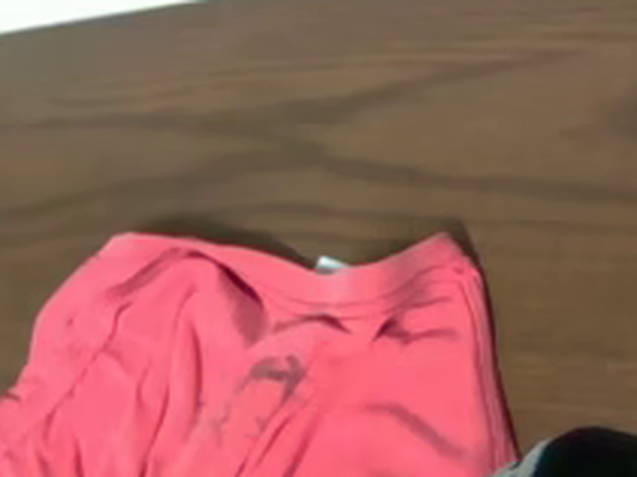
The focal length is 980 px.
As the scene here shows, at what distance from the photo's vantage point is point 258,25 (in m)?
0.582

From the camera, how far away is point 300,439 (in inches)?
17.73

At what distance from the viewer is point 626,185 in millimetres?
415

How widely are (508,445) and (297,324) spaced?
0.122 metres

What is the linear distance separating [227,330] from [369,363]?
0.082 m

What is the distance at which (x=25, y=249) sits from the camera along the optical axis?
0.619 m

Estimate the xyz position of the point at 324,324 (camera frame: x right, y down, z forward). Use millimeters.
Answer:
(4, 40, 455)

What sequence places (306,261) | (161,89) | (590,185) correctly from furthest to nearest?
(161,89) > (306,261) > (590,185)

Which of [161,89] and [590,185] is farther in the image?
[161,89]

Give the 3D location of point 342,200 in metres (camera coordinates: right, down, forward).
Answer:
(0.014, -0.019, 0.498)

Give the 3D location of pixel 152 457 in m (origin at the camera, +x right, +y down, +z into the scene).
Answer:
(-0.080, 0.108, 0.490)

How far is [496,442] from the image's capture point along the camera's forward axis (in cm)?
39.4

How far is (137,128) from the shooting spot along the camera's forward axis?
60.5 centimetres

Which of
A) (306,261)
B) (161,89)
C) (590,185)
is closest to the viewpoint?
(590,185)

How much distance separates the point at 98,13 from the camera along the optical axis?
0.665 m

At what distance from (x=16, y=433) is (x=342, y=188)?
0.729 feet

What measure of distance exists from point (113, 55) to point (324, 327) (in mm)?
279

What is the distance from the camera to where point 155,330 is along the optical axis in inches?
20.64

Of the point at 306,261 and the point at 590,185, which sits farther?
the point at 306,261

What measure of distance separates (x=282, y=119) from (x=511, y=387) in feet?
0.690

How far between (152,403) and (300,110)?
173 millimetres

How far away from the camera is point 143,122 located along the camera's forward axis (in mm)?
604
